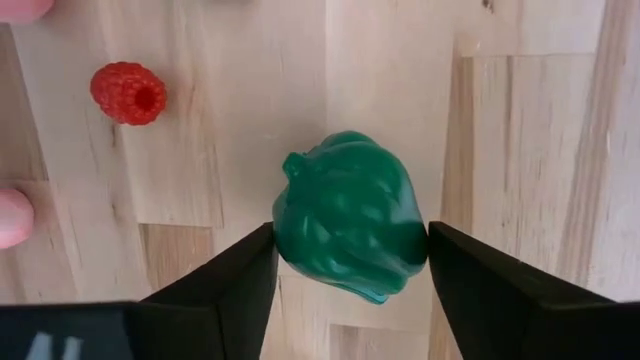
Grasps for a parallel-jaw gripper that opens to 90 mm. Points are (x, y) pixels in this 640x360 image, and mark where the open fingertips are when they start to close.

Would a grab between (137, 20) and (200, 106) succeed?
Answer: No

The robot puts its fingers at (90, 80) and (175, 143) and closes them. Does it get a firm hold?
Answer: Yes

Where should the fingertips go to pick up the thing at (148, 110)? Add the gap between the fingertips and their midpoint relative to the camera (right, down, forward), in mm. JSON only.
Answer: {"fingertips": [[137, 34], [150, 150]], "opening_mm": 44, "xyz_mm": [-72, -34, 128]}

